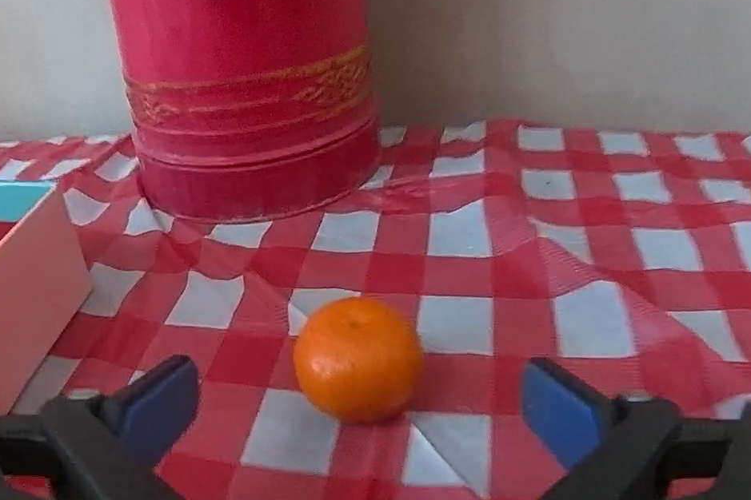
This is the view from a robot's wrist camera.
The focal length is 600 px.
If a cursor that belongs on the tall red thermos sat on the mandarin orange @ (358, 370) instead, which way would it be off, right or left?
Right.
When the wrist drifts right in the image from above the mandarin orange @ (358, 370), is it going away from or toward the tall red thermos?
Away from.
